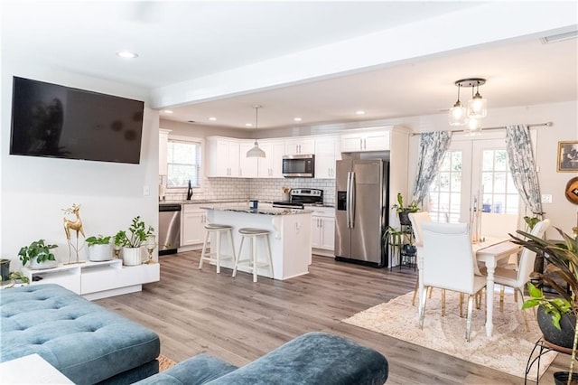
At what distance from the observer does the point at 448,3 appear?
2.47 meters

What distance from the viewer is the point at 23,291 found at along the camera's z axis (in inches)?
113

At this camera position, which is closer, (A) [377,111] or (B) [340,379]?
(B) [340,379]

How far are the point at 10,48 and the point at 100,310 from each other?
8.71 feet

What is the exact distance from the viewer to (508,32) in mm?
2393

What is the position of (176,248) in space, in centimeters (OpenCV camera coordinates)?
(-207, 104, 728)

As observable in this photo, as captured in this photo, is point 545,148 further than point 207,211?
No

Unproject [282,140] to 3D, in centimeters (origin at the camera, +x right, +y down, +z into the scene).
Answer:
(-14, -107, 812)

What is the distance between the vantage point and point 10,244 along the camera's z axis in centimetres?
393

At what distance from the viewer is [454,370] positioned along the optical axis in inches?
113

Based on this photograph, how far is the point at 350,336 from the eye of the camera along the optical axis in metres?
3.46

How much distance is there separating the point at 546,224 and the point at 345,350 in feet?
10.7

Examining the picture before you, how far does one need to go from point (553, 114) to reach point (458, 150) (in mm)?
1349

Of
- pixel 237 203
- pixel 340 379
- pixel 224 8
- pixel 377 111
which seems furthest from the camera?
pixel 237 203

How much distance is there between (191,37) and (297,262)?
3.51m

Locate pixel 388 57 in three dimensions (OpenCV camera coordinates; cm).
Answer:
(74, -100, 294)

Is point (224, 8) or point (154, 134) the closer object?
point (224, 8)

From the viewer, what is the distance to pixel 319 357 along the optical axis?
54.8 inches

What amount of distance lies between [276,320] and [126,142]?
2.61 meters

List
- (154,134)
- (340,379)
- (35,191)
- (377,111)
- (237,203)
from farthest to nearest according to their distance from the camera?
(237,203) > (377,111) > (154,134) > (35,191) > (340,379)

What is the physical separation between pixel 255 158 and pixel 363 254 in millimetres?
3319

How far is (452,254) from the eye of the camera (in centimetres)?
351

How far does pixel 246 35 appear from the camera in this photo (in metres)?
3.09
